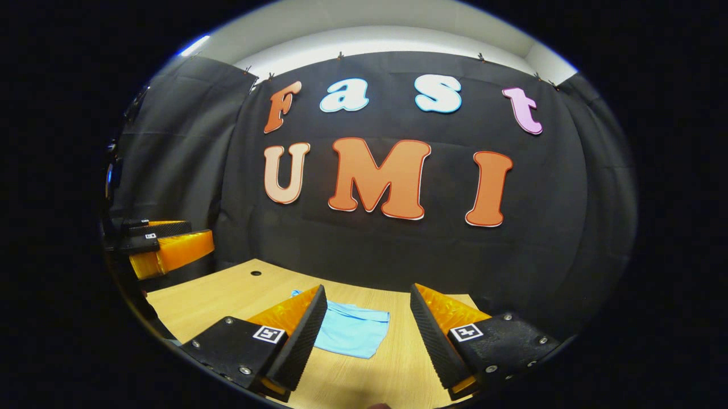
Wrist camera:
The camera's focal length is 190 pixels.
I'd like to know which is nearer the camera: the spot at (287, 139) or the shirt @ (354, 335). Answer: shirt @ (354, 335)
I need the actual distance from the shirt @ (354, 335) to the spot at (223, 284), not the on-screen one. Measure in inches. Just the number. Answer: 21
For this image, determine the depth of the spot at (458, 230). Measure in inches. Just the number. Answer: 22
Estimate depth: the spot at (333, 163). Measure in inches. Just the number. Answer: 26
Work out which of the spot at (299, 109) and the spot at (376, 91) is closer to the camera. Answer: spot at (376, 91)
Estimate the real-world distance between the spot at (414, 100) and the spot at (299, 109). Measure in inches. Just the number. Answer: 20
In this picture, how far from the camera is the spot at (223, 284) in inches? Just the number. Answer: 20
